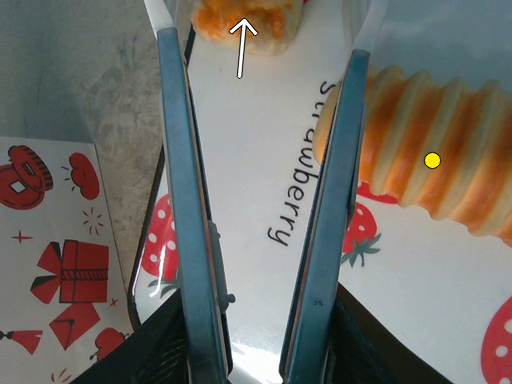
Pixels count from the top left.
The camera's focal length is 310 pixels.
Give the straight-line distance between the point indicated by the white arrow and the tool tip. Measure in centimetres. 14.7 cm
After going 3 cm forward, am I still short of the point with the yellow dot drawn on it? yep
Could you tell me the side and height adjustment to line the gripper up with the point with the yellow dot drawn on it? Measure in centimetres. right: 7.5 cm, then up: 2.2 cm
